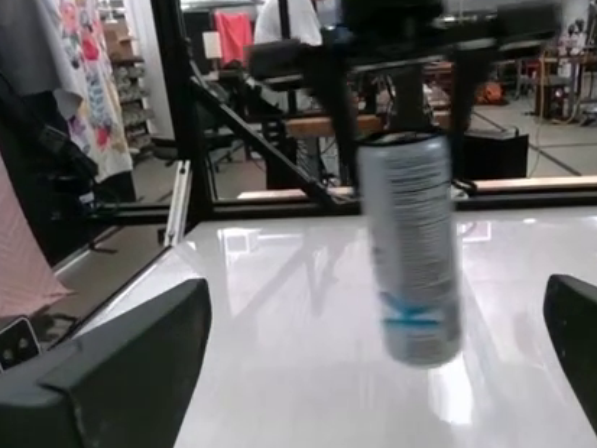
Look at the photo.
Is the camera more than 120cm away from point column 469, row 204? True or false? False
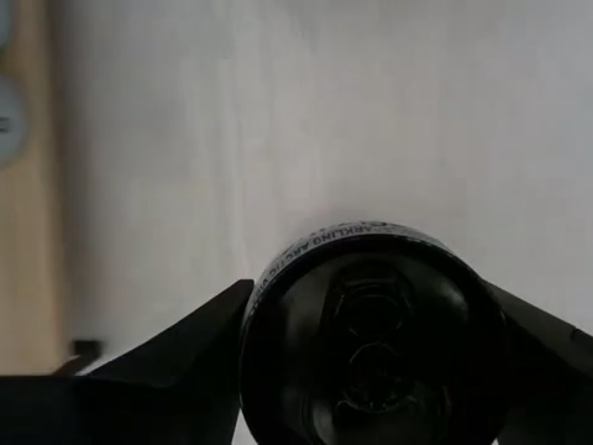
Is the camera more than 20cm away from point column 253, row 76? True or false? True
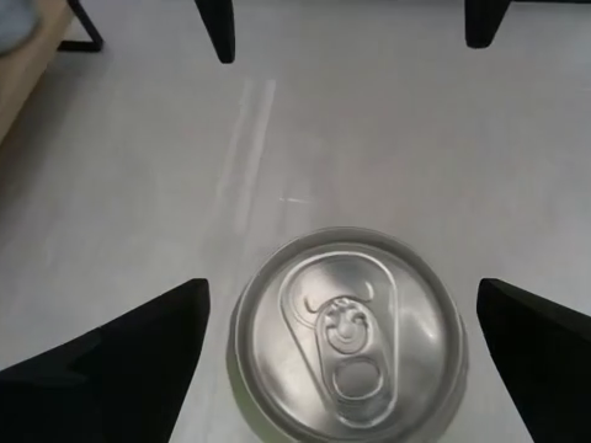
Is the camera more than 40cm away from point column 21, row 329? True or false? False
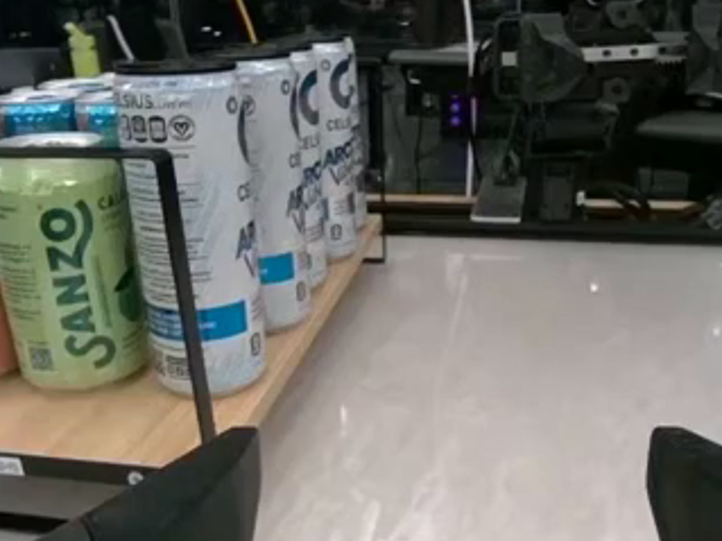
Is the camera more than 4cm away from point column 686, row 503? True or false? True
